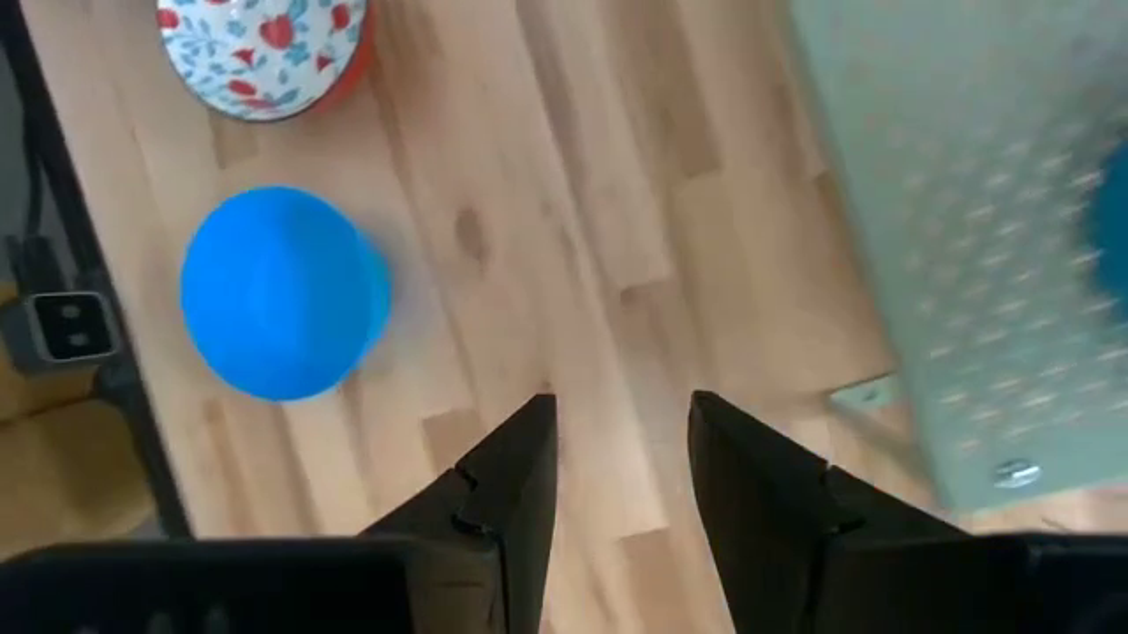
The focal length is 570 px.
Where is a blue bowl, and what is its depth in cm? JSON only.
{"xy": [284, 275], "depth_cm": 36.0}
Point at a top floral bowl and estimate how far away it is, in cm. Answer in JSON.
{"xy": [259, 51], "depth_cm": 34.2}
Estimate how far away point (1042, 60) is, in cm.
17.8
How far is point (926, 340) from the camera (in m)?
0.188
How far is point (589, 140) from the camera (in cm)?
33.4
